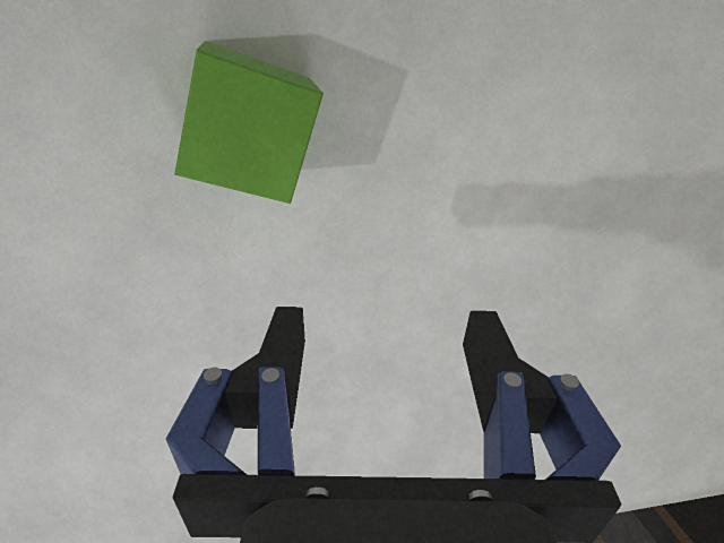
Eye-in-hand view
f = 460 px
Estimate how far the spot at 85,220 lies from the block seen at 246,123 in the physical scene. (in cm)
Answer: About 10.2cm.
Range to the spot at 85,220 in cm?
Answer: About 20.9cm.
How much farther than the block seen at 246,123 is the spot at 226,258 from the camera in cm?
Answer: About 7.2cm.
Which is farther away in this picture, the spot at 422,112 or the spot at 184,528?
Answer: The spot at 184,528.
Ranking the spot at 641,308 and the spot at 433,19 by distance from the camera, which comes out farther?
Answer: The spot at 641,308.
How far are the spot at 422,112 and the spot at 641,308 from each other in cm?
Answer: About 22.4cm.
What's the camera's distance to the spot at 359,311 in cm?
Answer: About 27.0cm.
